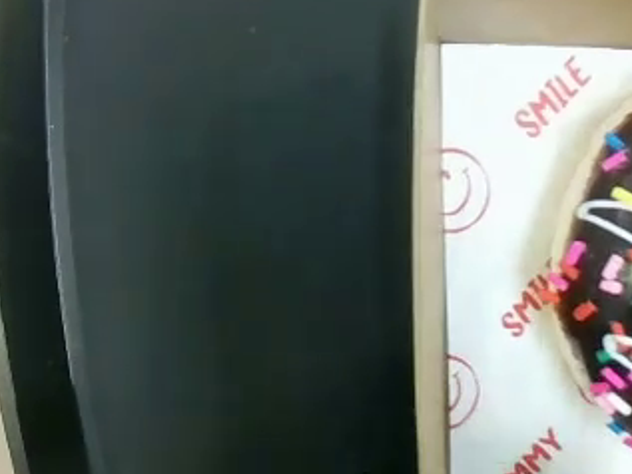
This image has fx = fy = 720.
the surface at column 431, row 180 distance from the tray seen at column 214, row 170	0.050 m.
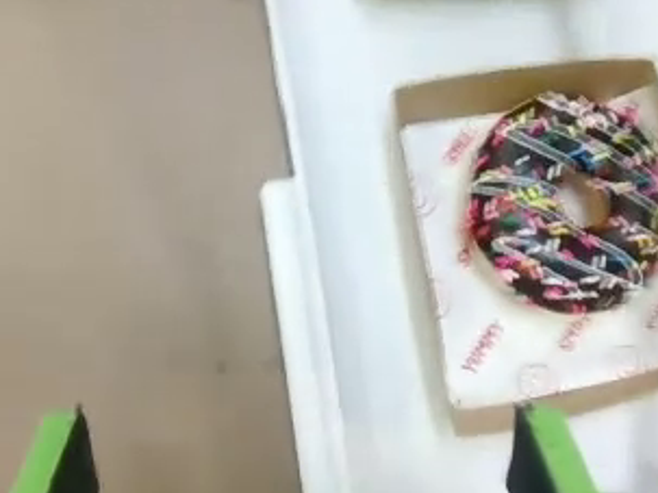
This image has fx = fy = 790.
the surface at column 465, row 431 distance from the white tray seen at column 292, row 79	0.164 m.
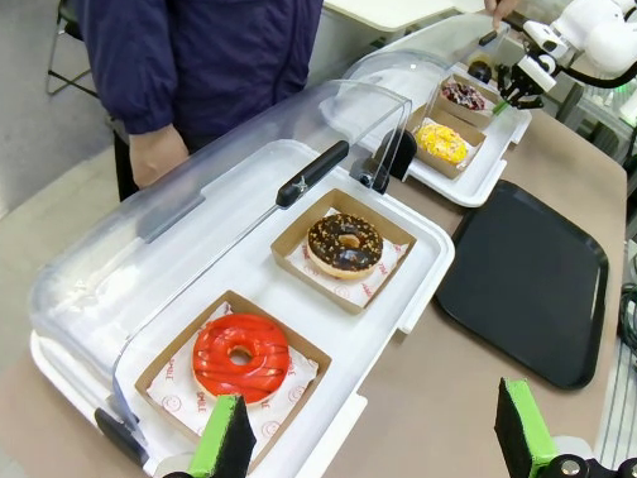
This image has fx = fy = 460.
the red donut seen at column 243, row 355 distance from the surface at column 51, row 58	2.401 m.
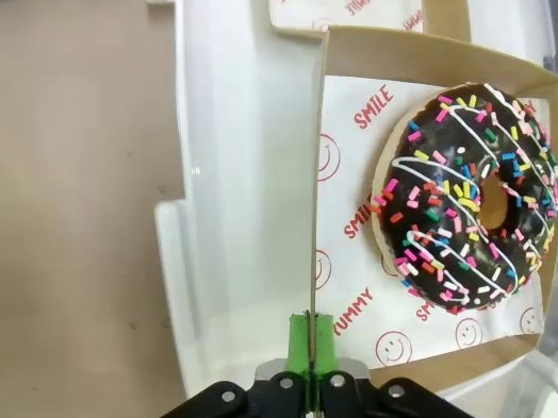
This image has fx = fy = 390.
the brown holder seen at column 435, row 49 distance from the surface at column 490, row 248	0.072 m.
